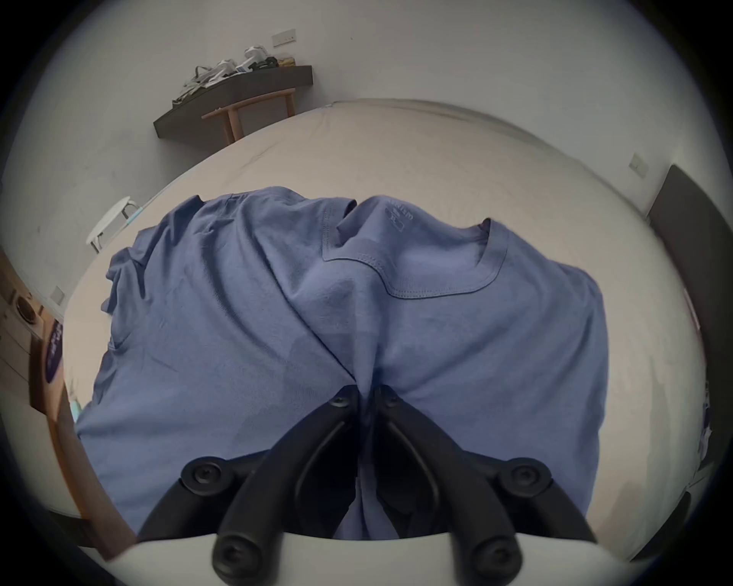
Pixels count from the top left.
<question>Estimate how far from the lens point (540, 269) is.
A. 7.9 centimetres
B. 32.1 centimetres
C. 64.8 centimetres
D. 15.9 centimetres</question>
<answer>D</answer>
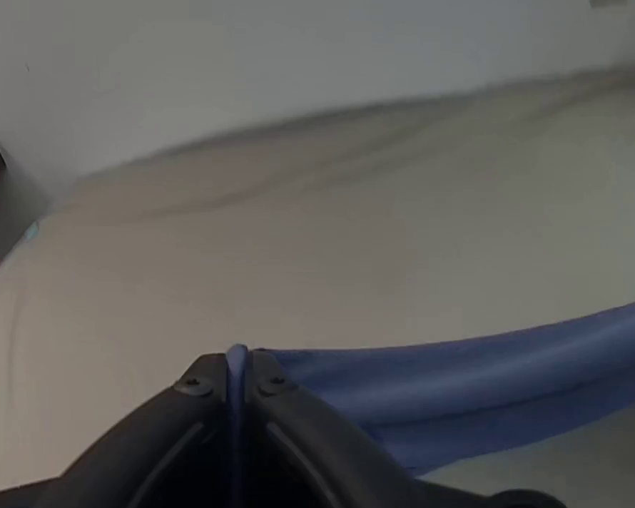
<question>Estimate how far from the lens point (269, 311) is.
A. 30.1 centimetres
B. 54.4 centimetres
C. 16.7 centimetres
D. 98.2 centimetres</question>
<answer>B</answer>
